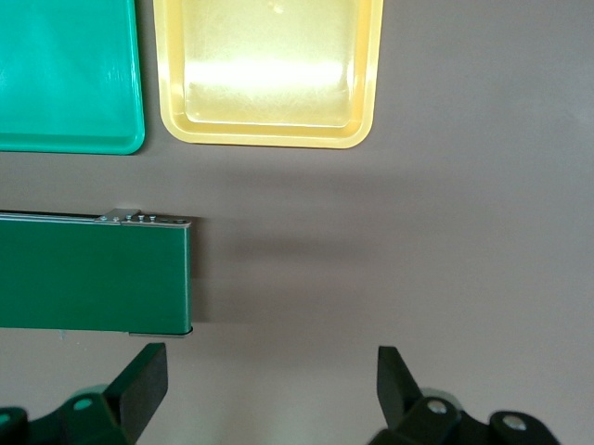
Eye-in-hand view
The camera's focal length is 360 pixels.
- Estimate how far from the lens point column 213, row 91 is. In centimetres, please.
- 46 centimetres
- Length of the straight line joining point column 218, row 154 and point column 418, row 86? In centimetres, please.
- 28 centimetres
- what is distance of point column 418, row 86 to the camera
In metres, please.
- 0.47 metres
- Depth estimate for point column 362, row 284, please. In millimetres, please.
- 545 millimetres
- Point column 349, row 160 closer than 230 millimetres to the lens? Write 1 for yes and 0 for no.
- 0
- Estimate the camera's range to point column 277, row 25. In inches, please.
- 17 inches
